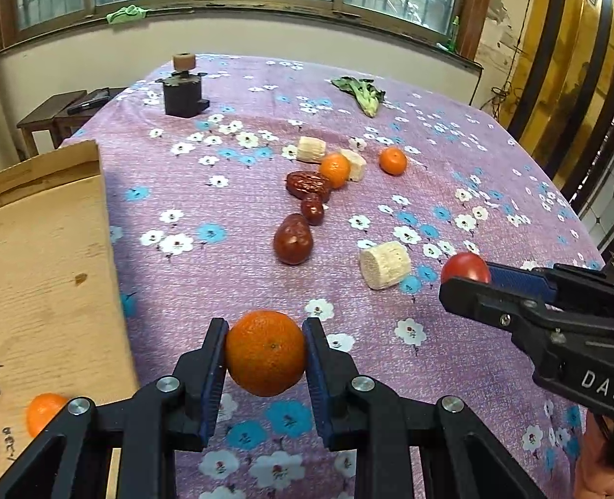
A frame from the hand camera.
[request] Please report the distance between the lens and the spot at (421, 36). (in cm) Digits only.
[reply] 116.3
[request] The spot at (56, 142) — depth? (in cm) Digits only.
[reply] 99.5
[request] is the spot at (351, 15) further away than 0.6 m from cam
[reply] Yes.
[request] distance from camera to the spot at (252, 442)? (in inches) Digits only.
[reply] 5.5
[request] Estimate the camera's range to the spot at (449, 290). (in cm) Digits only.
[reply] 13.8
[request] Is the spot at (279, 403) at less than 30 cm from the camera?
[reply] Yes.
